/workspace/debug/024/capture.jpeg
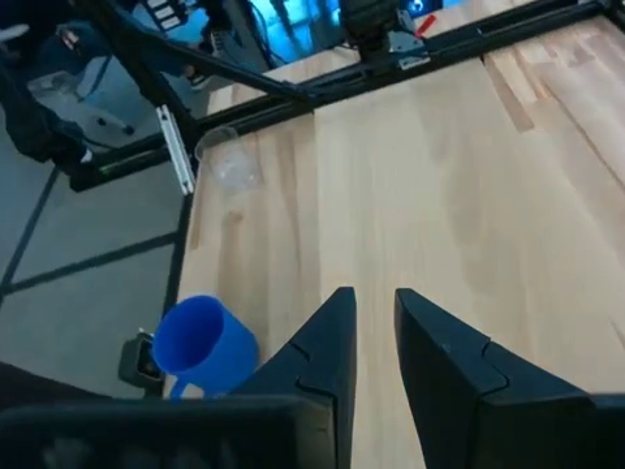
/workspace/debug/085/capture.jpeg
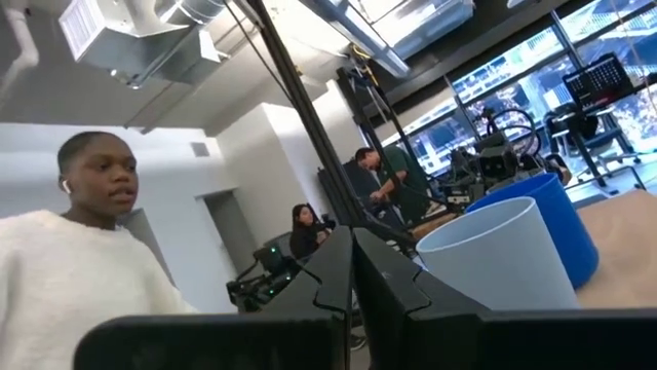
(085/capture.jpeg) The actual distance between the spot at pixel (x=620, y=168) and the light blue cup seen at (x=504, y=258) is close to 4.6 metres.
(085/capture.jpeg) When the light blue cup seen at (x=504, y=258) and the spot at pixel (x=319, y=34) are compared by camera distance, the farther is the spot at pixel (x=319, y=34).
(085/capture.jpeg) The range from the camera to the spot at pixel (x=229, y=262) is 4.2 metres.
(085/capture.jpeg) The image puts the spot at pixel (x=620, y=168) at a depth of 3.6 metres.
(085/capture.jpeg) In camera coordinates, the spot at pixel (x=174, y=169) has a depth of 4.1 metres.
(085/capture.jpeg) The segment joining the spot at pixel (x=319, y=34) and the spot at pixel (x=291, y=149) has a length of 1.6 metres.
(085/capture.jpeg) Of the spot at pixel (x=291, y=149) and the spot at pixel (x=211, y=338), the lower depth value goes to the spot at pixel (x=211, y=338).
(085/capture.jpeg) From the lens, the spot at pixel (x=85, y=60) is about 2.1 metres away.
